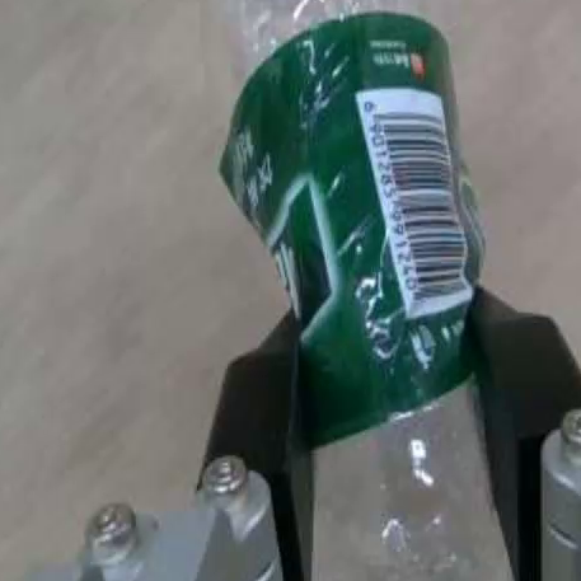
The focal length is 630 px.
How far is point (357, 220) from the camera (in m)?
0.113
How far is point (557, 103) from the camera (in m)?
0.235
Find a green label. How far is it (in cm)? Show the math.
Pixel: (343, 168)
Opposite edges: (271, 251), (469, 183)
Size in pixels = sqrt((469 - 271)^2 + (251 - 183)^2) = 209 px
Actual size: about 4.1 cm
Distance = focal length * actual size / size in pixels = 630 * 4.1 / 209 = 12.4 cm
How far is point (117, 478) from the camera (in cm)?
17.8
